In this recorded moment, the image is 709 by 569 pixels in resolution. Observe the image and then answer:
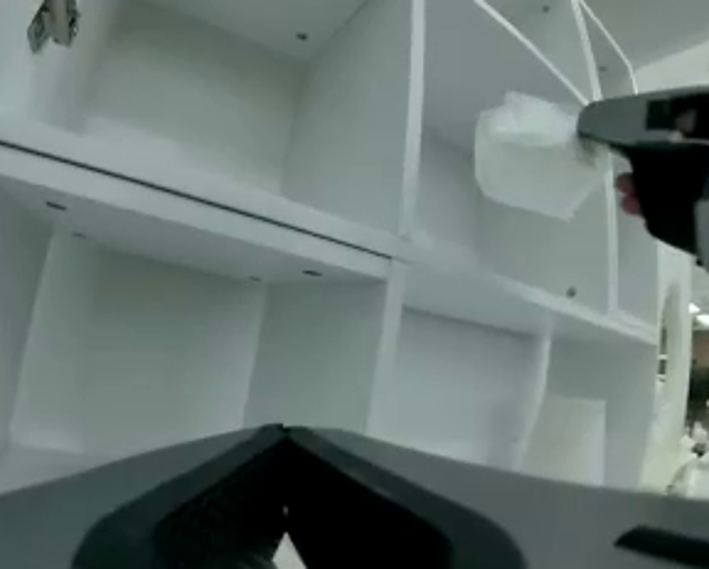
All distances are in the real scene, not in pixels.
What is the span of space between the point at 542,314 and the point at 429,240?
232mm

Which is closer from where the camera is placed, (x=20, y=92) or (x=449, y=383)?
(x=20, y=92)

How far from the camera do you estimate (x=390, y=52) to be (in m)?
0.31

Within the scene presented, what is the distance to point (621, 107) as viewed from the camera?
0.22 meters

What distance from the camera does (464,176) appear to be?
68.9 centimetres

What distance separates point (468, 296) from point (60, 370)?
44.2 cm

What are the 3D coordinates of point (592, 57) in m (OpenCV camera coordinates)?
(0.438, -0.380, 0.549)

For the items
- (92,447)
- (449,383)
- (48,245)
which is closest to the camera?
(48,245)

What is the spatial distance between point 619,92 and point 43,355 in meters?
1.16

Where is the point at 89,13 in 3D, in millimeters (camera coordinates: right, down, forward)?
(-220, -232, 216)

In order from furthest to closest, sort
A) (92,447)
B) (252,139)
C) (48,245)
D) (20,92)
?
(252,139)
(92,447)
(48,245)
(20,92)

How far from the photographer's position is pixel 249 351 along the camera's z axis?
17.01 inches

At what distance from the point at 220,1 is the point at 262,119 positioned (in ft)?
0.54

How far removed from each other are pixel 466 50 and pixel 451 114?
0.489 feet

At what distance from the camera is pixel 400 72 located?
0.29 metres

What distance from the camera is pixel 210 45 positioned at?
404mm

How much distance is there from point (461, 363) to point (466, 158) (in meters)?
0.38

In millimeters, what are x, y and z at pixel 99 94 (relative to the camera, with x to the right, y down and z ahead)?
(-291, -218, 330)

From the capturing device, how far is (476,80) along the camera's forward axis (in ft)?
1.59

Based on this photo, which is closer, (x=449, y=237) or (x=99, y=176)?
(x=99, y=176)

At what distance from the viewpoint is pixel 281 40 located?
1.426 ft

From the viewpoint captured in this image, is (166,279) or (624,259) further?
(624,259)

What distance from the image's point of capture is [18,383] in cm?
28.1
